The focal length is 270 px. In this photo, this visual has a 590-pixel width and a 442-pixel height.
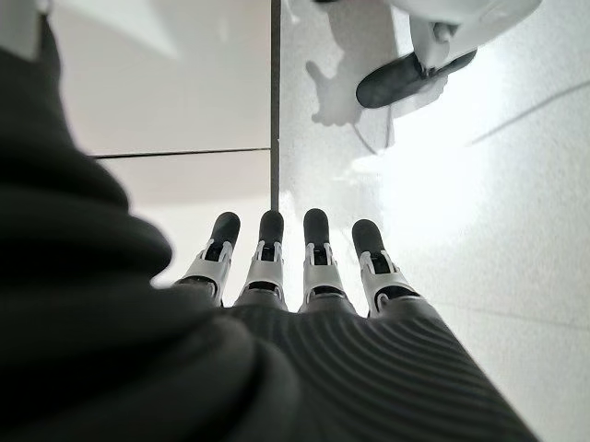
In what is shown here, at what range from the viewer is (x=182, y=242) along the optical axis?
0.32 m

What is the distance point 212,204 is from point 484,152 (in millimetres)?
454

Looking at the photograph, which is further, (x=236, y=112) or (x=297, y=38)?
(x=297, y=38)

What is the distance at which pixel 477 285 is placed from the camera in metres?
0.51

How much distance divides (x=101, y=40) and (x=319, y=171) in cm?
44.8

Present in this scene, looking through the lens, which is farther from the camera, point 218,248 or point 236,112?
point 236,112

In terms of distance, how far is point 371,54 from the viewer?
1.685 feet

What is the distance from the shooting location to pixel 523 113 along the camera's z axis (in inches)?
16.70

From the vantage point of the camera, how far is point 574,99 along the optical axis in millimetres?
394

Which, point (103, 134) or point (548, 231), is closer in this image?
point (103, 134)

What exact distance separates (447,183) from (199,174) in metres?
0.43

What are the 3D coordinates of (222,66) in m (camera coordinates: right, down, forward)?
(-0.063, -0.204, 0.359)

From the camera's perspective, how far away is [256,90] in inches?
17.64

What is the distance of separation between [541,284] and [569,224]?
0.11 m

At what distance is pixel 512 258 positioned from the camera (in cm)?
47.5

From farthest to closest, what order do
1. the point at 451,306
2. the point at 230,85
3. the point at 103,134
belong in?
the point at 451,306
the point at 230,85
the point at 103,134

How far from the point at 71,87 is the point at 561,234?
0.68m

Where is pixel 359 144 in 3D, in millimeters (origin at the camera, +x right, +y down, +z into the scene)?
(178, -156, 545)

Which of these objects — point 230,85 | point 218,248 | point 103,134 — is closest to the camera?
point 218,248

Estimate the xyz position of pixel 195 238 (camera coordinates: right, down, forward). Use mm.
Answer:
(-93, 20, 342)

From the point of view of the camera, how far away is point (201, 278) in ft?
0.31

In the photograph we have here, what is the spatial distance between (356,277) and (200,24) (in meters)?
0.53

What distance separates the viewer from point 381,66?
483 mm
